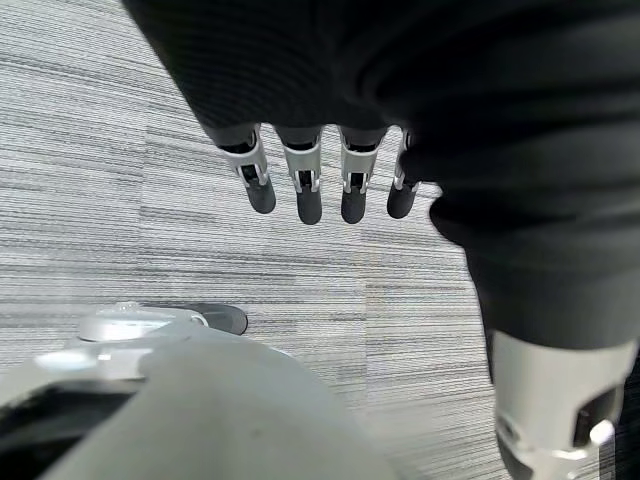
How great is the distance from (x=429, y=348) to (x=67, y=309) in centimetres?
63.3

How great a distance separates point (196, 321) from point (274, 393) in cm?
18.1

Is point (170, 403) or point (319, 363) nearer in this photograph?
point (170, 403)

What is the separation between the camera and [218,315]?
1.662ft

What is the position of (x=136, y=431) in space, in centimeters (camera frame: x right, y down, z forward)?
(-6.8, 6.2, 11.3)

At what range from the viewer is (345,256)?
59.8 cm

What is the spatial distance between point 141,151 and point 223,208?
0.493ft

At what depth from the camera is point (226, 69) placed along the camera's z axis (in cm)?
6.5

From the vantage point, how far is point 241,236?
542 millimetres

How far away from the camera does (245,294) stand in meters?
0.539

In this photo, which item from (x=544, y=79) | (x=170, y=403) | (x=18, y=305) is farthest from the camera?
(x=18, y=305)

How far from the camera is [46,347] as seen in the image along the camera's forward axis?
0.453 meters

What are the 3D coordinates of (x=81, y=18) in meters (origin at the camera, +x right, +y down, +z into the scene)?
(-0.385, -0.376, 0.485)

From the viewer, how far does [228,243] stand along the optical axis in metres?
0.535

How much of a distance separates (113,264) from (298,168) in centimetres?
46.1

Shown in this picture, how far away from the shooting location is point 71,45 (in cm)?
48.0

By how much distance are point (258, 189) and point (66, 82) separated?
533 millimetres

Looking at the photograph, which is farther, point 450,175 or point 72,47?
point 72,47

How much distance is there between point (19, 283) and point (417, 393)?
69.1 centimetres

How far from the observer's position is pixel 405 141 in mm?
77

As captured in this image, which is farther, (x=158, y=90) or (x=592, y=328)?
(x=158, y=90)

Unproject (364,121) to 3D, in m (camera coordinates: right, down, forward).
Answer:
(0.010, -0.037, 0.086)

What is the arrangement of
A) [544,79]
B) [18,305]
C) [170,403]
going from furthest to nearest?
1. [18,305]
2. [170,403]
3. [544,79]
